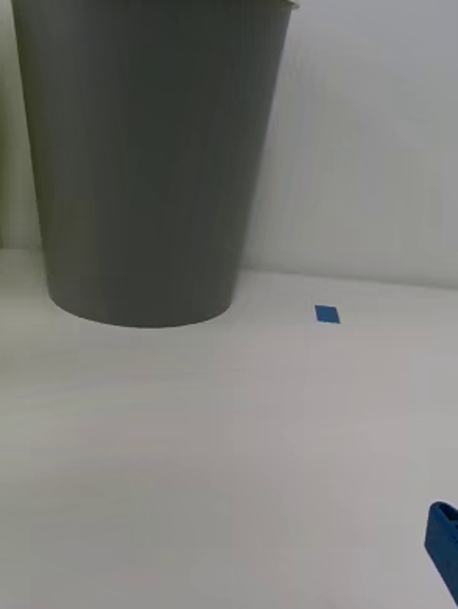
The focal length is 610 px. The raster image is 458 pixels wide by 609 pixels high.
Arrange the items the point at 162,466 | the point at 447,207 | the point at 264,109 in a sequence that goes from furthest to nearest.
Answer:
the point at 447,207 → the point at 264,109 → the point at 162,466

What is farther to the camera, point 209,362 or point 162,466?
point 209,362

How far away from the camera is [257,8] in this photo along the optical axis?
0.399m

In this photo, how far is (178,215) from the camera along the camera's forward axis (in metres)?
0.439

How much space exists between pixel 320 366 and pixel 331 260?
0.741 ft

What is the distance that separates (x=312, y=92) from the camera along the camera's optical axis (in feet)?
1.894

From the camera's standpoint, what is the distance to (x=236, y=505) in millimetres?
283

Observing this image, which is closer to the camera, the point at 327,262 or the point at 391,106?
the point at 391,106

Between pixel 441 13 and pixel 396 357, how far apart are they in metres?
0.310

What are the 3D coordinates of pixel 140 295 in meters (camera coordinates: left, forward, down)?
(0.066, 0.457, -0.006)

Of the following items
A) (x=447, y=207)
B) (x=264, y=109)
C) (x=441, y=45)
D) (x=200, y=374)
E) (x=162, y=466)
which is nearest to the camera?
(x=162, y=466)

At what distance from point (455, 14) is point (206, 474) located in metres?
0.467

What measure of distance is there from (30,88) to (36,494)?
0.283 meters

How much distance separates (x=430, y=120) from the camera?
1.924 ft

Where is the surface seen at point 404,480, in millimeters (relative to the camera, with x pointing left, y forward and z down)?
(-92, 317, 92)

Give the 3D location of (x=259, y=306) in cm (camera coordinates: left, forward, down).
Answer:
(-2.6, 53.7, 0.2)

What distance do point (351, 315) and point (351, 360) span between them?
95 millimetres

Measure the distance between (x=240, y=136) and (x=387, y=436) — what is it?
9.01 inches

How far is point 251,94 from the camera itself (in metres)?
0.431

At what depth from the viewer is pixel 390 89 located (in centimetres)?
57.6

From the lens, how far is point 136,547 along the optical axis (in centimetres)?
25.0

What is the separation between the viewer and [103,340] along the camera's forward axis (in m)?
0.439

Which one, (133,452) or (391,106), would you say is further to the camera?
(391,106)
